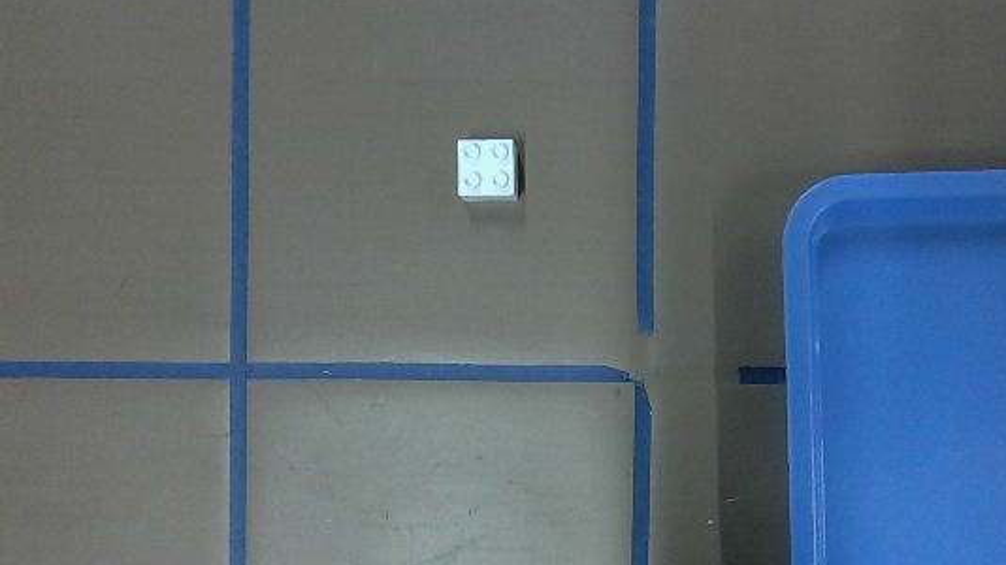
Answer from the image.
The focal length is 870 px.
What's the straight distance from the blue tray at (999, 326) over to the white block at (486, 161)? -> about 12.3 inches
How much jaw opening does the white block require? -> about 1.3 inches
